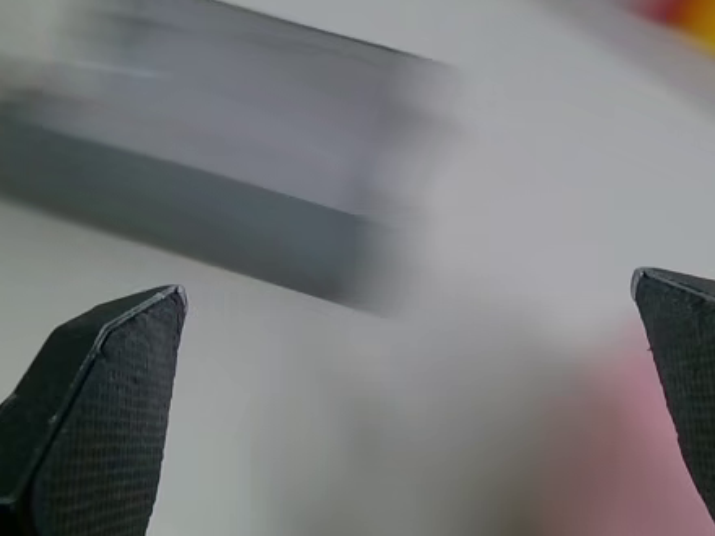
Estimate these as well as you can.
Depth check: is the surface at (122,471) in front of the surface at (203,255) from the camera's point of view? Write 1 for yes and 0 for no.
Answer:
1
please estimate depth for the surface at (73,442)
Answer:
6.4 cm.
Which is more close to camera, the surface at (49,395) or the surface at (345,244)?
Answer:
The surface at (49,395).
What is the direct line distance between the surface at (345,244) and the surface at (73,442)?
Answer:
17.6 cm.
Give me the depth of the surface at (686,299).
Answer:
8.8 cm.
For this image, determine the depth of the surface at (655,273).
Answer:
9.8 cm.
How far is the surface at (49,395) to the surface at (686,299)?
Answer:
8.1 cm.
